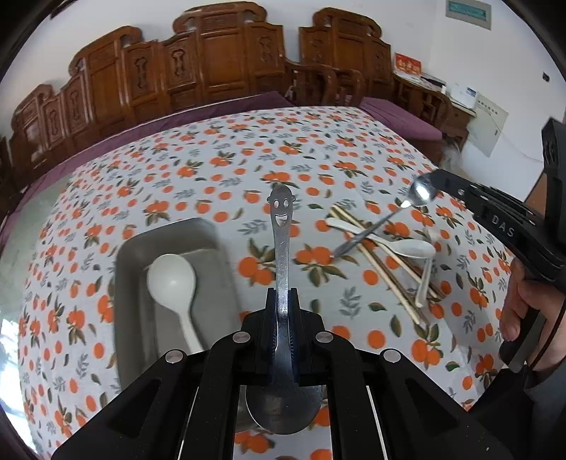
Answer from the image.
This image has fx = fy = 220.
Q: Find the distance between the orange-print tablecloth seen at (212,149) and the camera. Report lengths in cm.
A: 41.8 centimetres
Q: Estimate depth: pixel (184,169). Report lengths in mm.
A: 374 millimetres
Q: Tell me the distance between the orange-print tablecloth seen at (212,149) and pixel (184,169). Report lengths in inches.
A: 3.3 inches
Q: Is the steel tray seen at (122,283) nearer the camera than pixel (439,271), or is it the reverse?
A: the steel tray seen at (122,283)
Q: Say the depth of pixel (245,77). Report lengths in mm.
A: 943 millimetres
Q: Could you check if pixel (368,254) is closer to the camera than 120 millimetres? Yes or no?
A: no
